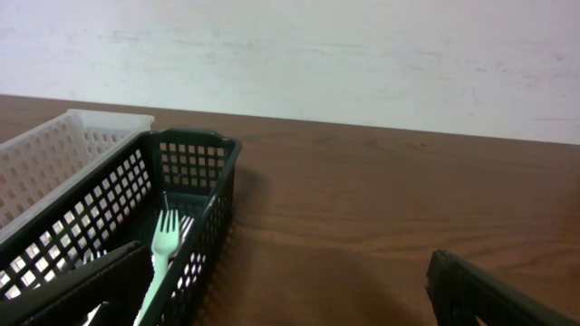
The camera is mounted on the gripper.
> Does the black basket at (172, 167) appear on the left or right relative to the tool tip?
Left
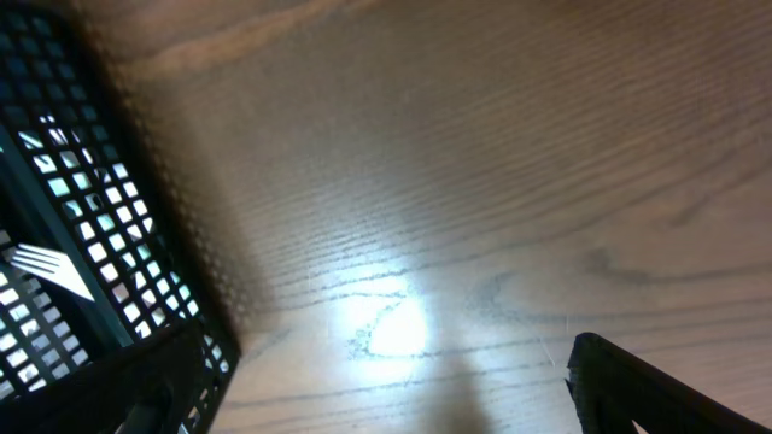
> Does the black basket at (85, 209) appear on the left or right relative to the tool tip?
Left
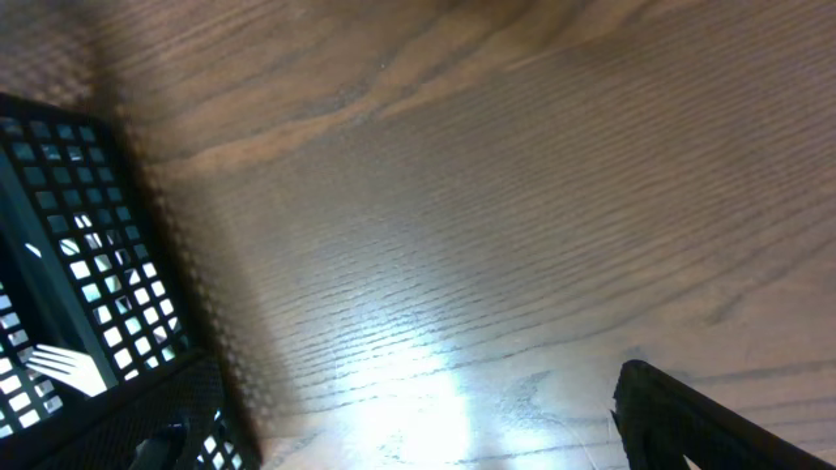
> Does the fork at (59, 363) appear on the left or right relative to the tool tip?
Left
